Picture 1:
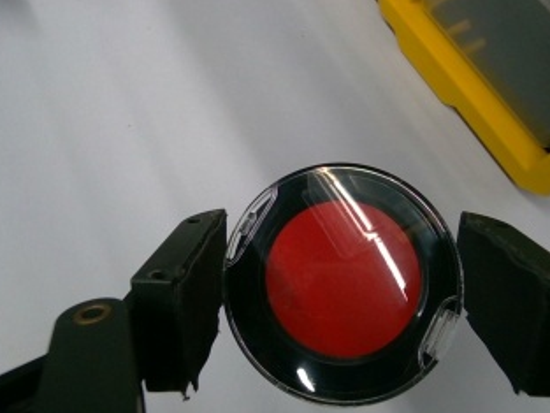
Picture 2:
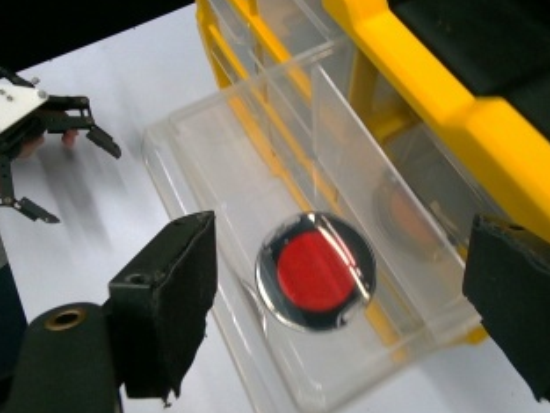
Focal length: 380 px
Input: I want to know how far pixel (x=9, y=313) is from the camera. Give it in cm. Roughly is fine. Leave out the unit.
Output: 51
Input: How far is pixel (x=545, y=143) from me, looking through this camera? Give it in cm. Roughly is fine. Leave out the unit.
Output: 11
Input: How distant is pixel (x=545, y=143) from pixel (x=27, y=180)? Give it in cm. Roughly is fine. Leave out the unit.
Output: 55
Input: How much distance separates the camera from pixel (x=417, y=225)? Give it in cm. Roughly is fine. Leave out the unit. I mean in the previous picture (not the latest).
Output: 8
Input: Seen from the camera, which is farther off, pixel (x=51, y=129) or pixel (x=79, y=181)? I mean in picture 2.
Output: pixel (x=79, y=181)
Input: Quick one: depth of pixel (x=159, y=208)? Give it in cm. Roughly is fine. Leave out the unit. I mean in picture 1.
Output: 23
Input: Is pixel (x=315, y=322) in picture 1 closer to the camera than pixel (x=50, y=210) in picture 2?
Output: Yep
